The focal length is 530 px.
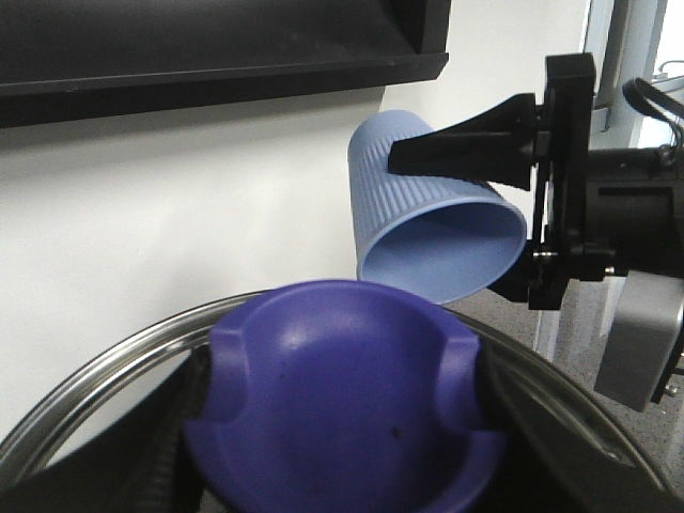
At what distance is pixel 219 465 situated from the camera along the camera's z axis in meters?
0.090

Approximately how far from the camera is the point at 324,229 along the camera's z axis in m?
0.521

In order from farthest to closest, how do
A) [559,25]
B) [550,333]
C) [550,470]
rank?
[559,25]
[550,333]
[550,470]

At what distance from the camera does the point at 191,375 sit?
106mm

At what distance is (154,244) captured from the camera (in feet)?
1.355

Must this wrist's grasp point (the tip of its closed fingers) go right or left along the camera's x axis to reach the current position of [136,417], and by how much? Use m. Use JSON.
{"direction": "left", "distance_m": 0.034}

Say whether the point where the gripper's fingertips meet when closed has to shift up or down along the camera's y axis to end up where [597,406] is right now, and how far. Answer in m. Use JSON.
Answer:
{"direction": "down", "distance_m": 0.031}

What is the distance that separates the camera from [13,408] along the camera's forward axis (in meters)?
0.388

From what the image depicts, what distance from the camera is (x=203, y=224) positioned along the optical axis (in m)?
0.435

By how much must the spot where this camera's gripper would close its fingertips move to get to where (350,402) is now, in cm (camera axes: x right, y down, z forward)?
(0.2, 0.5, 0.3)

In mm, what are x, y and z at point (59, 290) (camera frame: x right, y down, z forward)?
(-202, 39, 380)

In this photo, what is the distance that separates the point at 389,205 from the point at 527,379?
0.553 ft

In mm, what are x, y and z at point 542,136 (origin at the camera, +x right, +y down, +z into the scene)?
(92, -45, 243)

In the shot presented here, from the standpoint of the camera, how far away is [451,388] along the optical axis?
115 millimetres

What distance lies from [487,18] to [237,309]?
550 mm

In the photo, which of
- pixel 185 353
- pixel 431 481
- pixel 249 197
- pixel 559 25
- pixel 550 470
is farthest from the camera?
pixel 559 25

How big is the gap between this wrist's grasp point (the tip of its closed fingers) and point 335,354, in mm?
10

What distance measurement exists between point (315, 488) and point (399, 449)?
0.75 inches

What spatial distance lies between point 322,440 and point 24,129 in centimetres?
31.4

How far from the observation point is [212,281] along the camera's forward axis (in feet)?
1.506

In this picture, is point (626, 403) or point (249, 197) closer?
point (626, 403)

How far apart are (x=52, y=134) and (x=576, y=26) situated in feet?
2.102

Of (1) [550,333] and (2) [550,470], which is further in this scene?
(1) [550,333]

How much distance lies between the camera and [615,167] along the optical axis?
0.252 metres

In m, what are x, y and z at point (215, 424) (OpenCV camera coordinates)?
(-0.024, 0.036, 0.101)

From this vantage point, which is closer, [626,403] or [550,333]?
[626,403]

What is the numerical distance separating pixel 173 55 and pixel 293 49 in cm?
9.1
